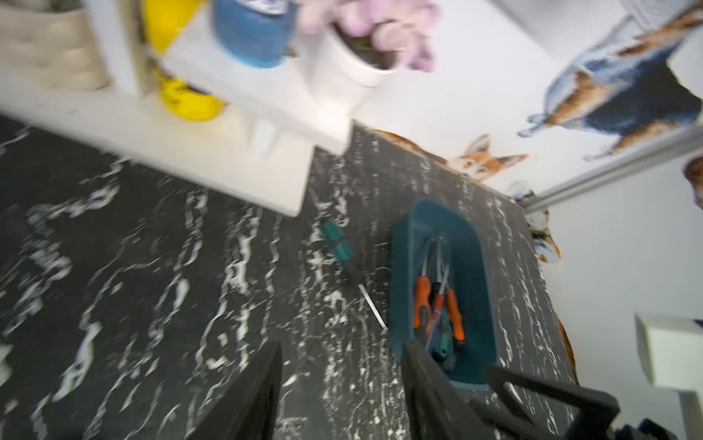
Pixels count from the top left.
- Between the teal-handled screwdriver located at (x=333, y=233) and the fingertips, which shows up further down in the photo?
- the fingertips
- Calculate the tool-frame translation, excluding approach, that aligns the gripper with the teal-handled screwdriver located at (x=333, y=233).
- left 16 mm, down 101 mm
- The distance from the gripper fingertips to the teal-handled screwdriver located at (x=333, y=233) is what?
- 277 mm
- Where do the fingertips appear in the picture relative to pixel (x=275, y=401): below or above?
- above
